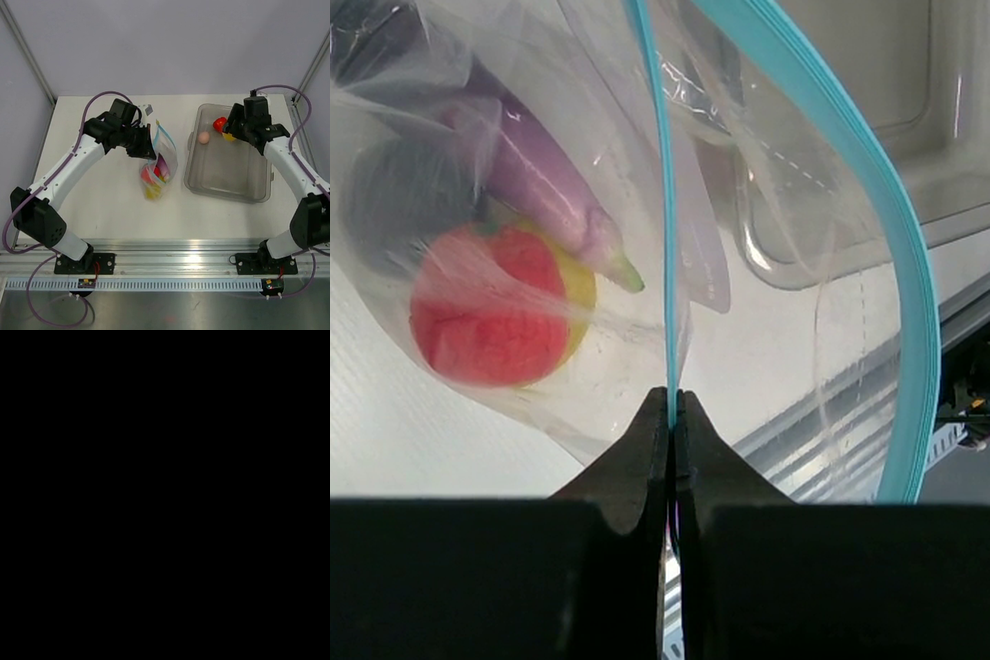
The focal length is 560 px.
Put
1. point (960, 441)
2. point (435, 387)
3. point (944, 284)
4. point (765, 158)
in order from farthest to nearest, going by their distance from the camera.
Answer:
point (960, 441)
point (944, 284)
point (765, 158)
point (435, 387)

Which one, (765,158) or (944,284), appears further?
(944,284)

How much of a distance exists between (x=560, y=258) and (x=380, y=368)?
0.121 metres

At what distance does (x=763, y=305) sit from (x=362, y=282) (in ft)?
0.865

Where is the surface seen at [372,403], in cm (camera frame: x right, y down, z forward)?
(-16.1, 4.2, 31.9)

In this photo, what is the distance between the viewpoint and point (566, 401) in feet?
1.194

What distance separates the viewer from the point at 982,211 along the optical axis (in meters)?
0.367

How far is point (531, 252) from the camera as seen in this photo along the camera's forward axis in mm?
288

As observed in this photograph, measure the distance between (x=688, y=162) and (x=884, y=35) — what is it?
0.607ft

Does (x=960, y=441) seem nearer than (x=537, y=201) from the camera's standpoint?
No

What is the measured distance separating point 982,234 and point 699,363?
30.8 cm

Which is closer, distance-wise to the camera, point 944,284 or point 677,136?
point 677,136

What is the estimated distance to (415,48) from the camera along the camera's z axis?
274 mm

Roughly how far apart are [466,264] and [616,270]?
0.288 feet

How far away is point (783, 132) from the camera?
37.4 centimetres

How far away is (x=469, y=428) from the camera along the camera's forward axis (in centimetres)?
34.8

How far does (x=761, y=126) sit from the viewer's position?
36.7 cm

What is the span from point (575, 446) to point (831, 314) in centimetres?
22.8

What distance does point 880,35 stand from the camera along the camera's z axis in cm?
39.2

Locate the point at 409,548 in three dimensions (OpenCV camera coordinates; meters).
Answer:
(-0.014, 0.012, 0.032)

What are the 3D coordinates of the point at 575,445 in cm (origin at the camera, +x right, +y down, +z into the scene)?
(-5.6, 7.8, 38.0)

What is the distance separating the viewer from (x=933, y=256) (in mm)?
483

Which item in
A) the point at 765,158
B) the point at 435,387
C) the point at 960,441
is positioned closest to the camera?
the point at 435,387
